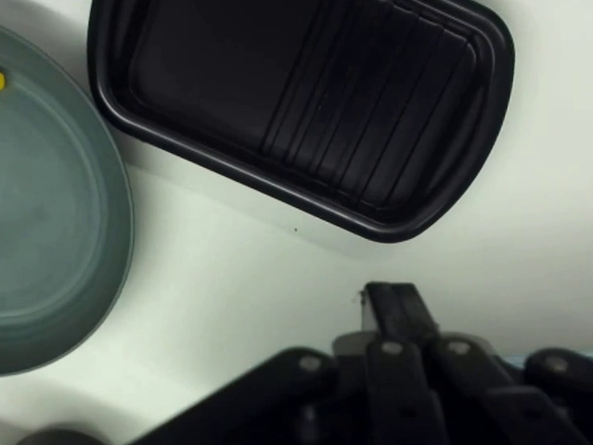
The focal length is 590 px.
So which is further, pixel (532, 39) or pixel (521, 402)? Use a full sentence. -> Checking pixel (532, 39) against pixel (521, 402), the farther from the camera turns out to be pixel (532, 39).
So which is further, pixel (194, 434) or pixel (35, 226)? Use a full sentence. -> Checking pixel (194, 434) against pixel (35, 226), the farther from the camera turns out to be pixel (35, 226).
What's the distance to pixel (4, 430) from the camera position, in inches? Use a full sentence. -> The estimated depth of pixel (4, 430) from the camera is 18.5 in.
What's the distance from my viewpoint to pixel (146, 376), in inches? Use a full sentence. -> Pixel (146, 376) has a depth from the camera of 17.6 in.
Say the depth of pixel (172, 289). In inches, please. Use a full sentence. -> The estimated depth of pixel (172, 289) from the camera is 16.8 in.
